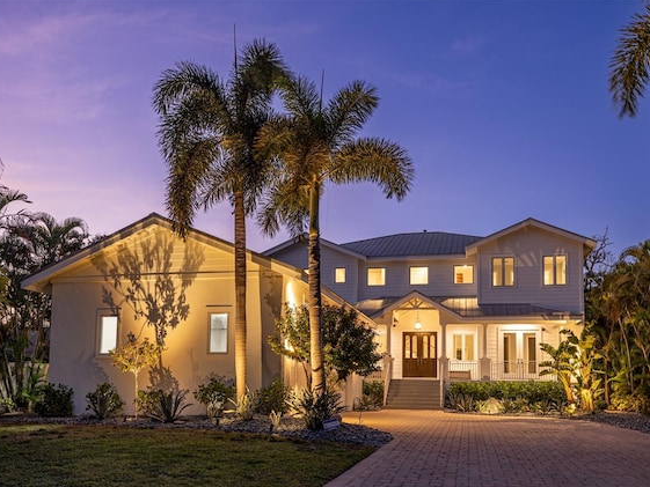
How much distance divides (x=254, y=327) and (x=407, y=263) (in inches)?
662

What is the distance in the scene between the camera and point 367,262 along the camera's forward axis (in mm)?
36536

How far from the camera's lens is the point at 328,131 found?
61.0 feet

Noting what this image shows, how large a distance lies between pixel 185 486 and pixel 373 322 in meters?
20.4

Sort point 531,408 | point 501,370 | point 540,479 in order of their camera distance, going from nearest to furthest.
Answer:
point 540,479
point 531,408
point 501,370

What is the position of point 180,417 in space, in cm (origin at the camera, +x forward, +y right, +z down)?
(1945, -380, 457)

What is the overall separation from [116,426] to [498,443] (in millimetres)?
9090

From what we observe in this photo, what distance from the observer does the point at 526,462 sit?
45.5 ft

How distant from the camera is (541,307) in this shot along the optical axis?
32301 mm

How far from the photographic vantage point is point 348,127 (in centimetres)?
1874

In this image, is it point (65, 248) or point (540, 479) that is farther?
point (65, 248)

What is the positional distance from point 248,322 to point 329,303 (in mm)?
5133

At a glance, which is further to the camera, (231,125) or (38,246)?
(38,246)

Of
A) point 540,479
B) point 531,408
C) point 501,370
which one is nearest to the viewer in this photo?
point 540,479

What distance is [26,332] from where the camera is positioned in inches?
1173

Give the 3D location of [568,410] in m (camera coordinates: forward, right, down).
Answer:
(25.37, 8.40, 5.76)

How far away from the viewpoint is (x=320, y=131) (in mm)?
18455

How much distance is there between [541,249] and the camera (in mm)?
32890

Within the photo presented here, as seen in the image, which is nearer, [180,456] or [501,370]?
[180,456]

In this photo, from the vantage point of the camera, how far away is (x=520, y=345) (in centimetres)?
3250

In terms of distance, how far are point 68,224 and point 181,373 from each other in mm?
13240

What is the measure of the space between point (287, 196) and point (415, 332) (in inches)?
706

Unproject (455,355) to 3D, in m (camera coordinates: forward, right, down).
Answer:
(34.29, 6.10, 5.23)
